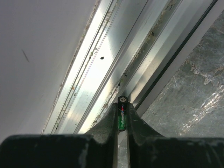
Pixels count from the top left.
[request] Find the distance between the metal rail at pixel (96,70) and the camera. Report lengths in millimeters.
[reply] approximately 165 mm
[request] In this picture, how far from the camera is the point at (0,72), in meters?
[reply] approximately 0.182 m
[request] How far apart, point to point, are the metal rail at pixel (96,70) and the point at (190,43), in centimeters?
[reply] approximately 9.6 cm
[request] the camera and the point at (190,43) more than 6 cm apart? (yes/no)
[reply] yes
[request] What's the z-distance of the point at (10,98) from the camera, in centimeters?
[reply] approximately 19.8 cm
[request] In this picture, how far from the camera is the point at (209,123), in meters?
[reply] approximately 0.138 m
